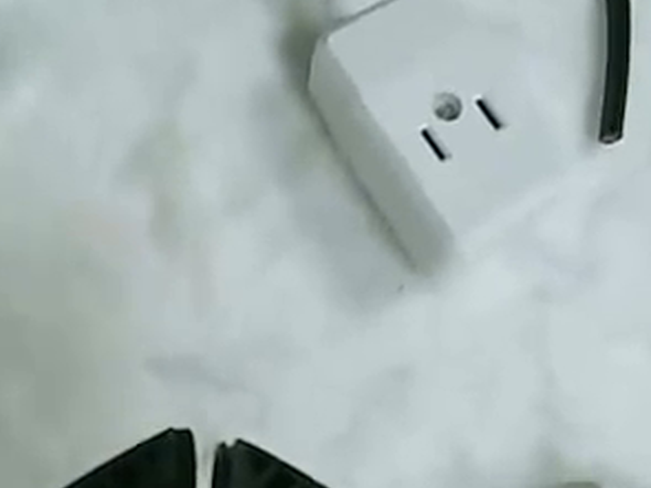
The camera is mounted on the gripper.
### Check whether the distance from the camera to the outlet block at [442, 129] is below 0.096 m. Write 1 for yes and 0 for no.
0

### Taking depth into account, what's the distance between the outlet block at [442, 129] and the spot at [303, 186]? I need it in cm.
about 3.0 cm

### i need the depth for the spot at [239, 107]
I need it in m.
about 0.195 m

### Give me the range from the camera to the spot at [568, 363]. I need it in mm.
about 190 mm

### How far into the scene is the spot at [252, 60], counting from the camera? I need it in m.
about 0.198 m

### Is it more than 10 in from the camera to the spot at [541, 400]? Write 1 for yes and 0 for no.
0

